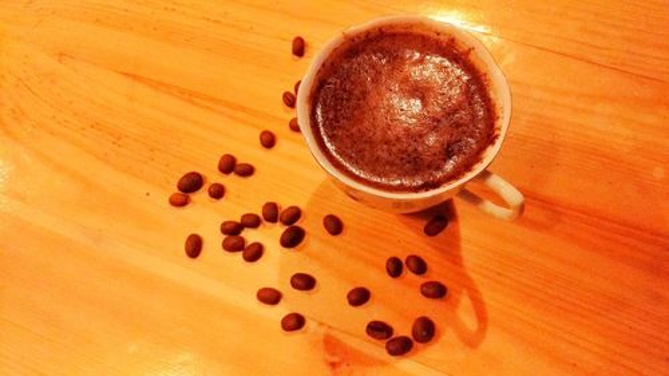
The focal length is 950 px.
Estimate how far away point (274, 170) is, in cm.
43.4
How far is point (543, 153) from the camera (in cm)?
42.4
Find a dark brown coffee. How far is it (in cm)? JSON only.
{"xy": [402, 110], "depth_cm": 38.8}
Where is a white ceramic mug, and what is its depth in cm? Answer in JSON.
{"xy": [452, 185], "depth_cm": 36.1}
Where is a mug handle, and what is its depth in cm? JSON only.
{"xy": [501, 192], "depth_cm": 36.7}
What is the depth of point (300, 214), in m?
0.42
